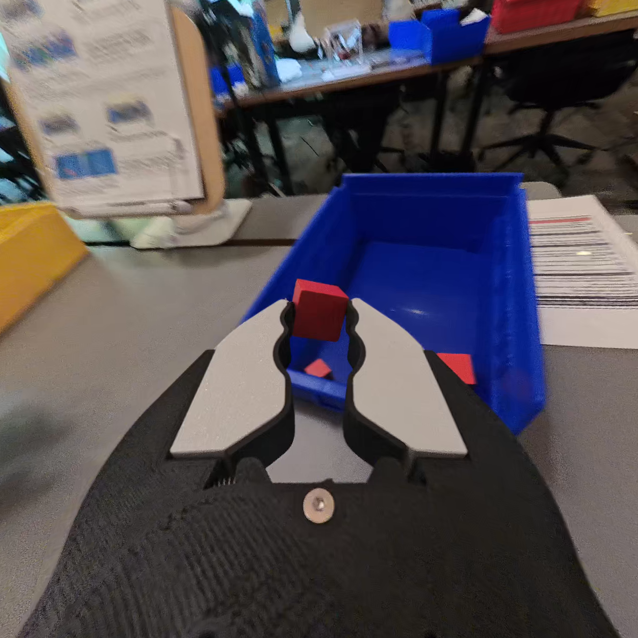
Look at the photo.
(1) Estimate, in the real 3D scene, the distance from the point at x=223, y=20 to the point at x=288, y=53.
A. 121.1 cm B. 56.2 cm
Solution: A.
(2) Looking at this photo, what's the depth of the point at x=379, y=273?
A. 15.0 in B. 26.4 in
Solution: A.
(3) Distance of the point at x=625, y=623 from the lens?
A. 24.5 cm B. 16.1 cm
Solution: B.
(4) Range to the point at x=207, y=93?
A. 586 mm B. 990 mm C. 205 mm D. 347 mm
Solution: D.
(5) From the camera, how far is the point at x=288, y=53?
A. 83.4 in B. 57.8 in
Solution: A.
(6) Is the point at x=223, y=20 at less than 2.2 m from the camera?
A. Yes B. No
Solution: A.
